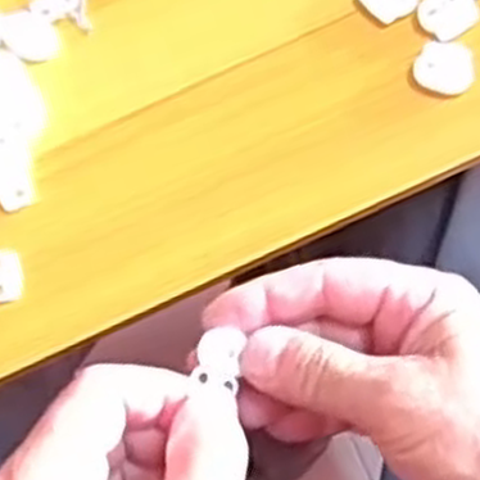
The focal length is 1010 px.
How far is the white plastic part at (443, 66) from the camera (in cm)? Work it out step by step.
Opposite edges: (411, 69), (475, 69)
Real span: about 2.5 cm
Span in pixels = 475 - 411 = 64 px
Distance from the camera = focal length * real span / span in pixels = 1010 * 2.5 / 64 = 39.5 cm
